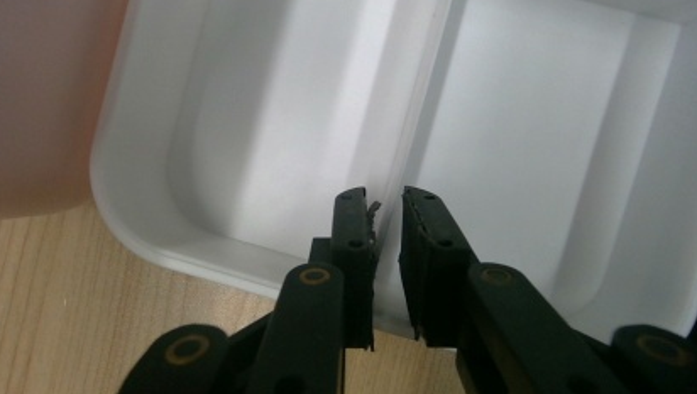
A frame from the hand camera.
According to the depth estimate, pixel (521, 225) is 12 centimeters from the camera.
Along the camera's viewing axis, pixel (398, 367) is 12 centimeters out.
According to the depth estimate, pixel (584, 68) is 12 centimeters from the camera.
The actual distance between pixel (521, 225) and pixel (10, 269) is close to 17 centimeters.
